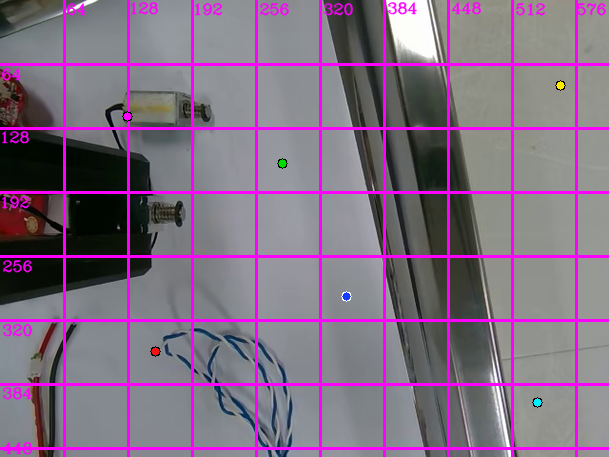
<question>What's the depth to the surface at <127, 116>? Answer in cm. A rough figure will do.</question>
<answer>About 13cm</answer>
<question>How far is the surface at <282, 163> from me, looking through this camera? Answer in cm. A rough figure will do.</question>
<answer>About 13cm</answer>
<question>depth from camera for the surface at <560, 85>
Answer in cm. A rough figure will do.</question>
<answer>About 11cm</answer>
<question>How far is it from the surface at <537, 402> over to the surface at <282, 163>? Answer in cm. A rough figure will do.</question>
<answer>About 12cm</answer>
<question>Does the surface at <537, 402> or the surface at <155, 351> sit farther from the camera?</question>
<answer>The surface at <155, 351></answer>
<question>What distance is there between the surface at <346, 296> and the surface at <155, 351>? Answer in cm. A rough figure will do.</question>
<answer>About 8cm</answer>
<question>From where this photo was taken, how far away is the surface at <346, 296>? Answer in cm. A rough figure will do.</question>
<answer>About 13cm</answer>
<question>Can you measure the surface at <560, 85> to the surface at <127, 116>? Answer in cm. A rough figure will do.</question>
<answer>About 14cm</answer>
